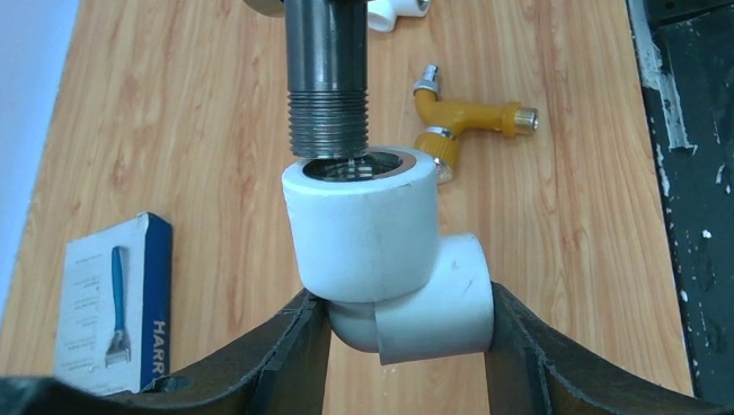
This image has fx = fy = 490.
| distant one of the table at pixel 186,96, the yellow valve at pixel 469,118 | The table. |
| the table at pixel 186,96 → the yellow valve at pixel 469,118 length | 35.4 cm. |
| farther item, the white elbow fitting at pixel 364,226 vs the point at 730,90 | The point at 730,90. |
